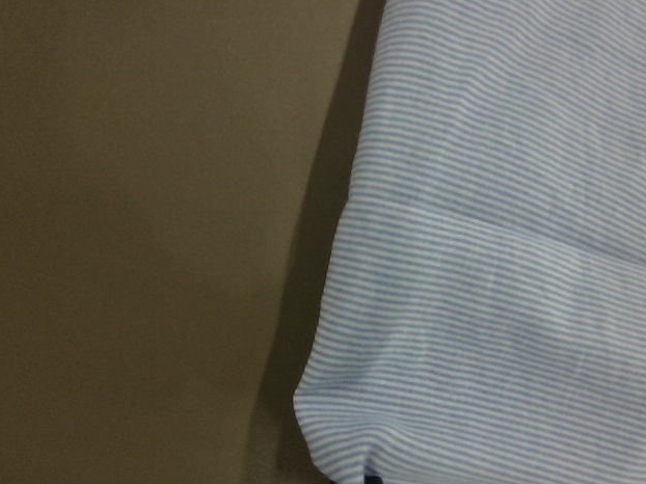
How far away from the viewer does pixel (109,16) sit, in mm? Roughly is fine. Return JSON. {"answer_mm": 160}
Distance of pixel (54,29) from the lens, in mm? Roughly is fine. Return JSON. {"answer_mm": 156}
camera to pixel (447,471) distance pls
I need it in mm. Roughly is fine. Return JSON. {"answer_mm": 163}
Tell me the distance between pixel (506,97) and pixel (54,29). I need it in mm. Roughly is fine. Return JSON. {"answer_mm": 158}
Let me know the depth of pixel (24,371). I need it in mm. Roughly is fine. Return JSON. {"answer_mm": 152}
